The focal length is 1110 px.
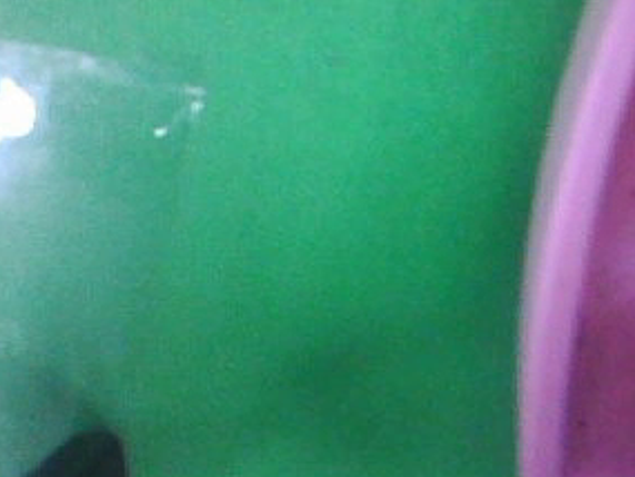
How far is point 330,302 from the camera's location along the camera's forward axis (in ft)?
0.379

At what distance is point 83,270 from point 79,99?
1.7cm

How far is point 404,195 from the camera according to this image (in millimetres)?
111

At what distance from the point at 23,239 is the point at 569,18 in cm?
5.7

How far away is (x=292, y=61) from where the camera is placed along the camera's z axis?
10.5 cm

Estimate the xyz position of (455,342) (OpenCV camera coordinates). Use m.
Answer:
(0.015, 0.011, 0.118)

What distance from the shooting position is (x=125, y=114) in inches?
4.22

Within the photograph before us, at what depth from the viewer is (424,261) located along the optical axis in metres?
0.114

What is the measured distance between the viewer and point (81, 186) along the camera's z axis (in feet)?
0.362

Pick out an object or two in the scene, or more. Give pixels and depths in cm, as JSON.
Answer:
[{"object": "pink plate", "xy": [600, 273], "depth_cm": 10.8}]

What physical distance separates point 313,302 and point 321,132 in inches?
0.73

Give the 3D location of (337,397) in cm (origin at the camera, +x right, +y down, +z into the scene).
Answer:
(0.2, 1.7, 12.0)

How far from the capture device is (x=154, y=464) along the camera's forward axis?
0.399ft

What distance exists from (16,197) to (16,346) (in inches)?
0.62

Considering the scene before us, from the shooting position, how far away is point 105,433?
117 millimetres
